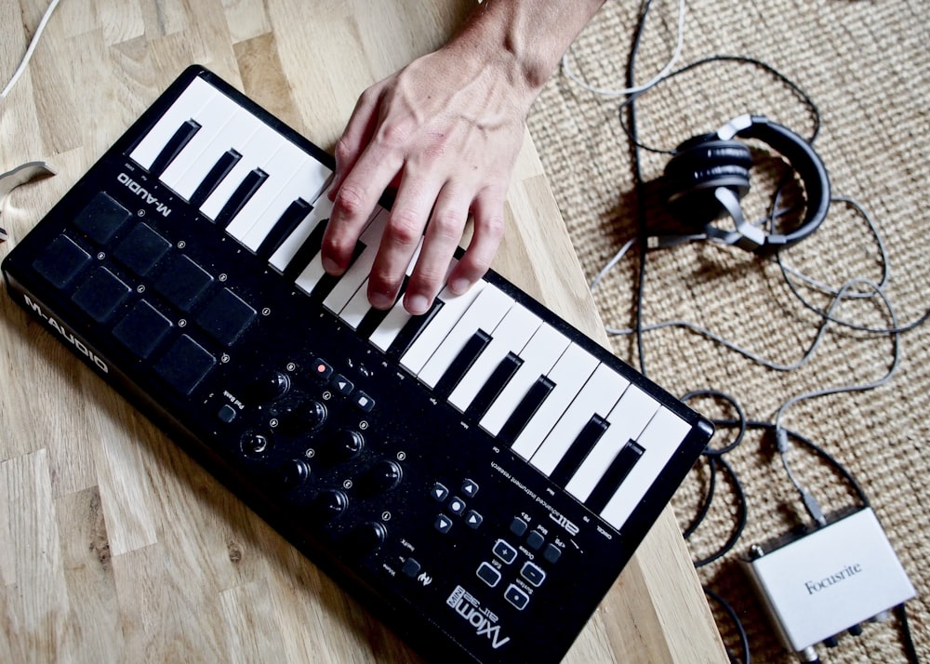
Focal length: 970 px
(1) need distance the black piano key located at (614, 476) to the white piano key located at (647, 464)
Measure in centimeters.
Solution: 2.3cm
(2) Range to the white piano key located at (647, 464)?
A. 62.0cm B. 114.0cm C. 209.7cm
Solution: A. 62.0cm
(3) Need depth of the black piano key located at (614, 476) from the camera.
A. 29.5cm B. 61.8cm
Solution: B. 61.8cm
